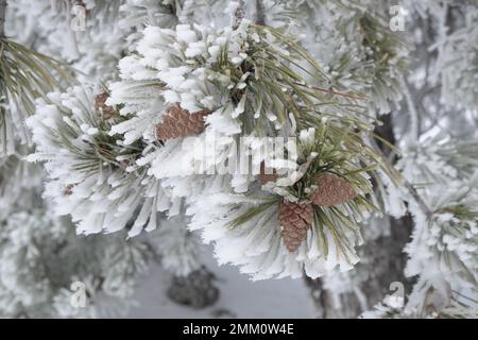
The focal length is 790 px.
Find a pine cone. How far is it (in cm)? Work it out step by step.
Location: (180, 123)
Endpoints: (156, 130), (209, 113)
Size in the image = √((209 - 156)² + (130 - 113)²) = 56 px
True size ≈ 5.5 cm
Distance from the camera = focal length · true size / size in the image = 790 · 5.5 / 56 = 77.6 cm
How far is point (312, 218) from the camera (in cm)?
80.0
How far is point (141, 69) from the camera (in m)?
0.78
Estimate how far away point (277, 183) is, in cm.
78.4
